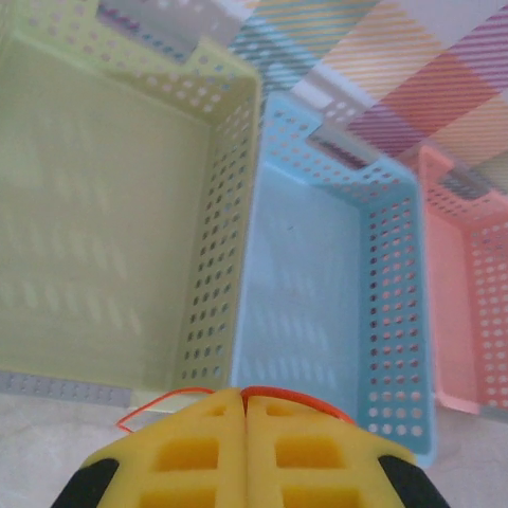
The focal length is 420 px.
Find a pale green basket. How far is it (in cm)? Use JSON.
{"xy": [83, 163], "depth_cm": 34.3}
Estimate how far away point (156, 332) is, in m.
0.334
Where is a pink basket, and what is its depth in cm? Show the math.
Pixel: (489, 375)
Edge pixels: (459, 169), (495, 418)
Apparent span = √((495 - 459)² + (418 - 169)²) = 252 px
Actual span ≈ 29.6 cm
Distance from the camera = focal length × actual span / apparent span = 420 × 29.6 / 252 = 49.3 cm
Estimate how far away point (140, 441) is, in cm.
6.9
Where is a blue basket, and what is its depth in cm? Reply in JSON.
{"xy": [331, 328], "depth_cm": 43.5}
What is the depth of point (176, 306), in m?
0.350
